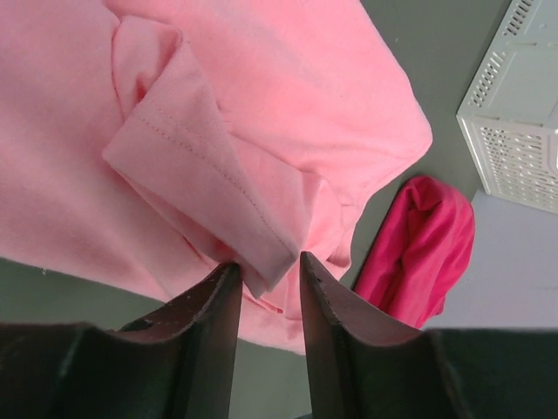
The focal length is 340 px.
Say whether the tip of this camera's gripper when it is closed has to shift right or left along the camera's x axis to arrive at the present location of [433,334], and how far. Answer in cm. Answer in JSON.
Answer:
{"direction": "right", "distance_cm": 1.9}

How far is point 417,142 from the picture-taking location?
0.264 meters

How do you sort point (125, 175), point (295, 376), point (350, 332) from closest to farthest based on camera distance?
point (350, 332)
point (125, 175)
point (295, 376)

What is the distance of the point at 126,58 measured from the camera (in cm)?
11.7

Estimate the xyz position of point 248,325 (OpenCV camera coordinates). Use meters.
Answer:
(-0.017, 0.061, 0.185)

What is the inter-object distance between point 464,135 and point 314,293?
1.219ft

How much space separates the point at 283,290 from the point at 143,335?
0.137 meters

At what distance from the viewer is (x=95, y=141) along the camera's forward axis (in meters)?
0.123

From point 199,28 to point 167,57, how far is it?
2.3cm

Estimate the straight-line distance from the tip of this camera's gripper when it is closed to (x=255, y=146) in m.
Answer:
0.062

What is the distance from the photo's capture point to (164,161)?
127 mm

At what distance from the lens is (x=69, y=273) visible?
0.436 feet

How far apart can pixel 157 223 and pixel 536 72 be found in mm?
370

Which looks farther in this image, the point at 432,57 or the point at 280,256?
the point at 432,57

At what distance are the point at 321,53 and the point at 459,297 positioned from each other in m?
0.476

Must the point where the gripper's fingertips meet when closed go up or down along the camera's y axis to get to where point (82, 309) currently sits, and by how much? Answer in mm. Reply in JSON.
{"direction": "down", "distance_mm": 22}

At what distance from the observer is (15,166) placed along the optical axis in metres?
0.108

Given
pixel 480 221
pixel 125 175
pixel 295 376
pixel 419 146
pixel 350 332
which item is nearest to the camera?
pixel 350 332

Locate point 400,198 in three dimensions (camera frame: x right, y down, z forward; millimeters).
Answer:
(114, -13, 319)

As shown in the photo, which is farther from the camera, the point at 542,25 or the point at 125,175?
the point at 542,25

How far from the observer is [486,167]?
1.459 feet

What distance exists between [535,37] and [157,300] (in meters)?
0.409

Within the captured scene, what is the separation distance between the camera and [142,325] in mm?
73

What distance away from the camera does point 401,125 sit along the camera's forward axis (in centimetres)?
24.6

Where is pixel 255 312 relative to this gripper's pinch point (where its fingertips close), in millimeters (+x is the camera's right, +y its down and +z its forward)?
(-9, 34, 37)

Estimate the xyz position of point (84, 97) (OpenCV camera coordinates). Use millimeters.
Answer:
(-66, -39, 114)

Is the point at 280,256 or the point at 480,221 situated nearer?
the point at 280,256
